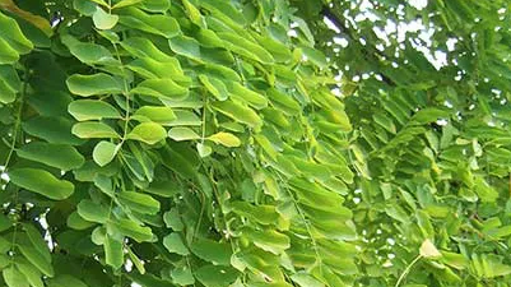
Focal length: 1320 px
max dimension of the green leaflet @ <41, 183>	4.2 cm
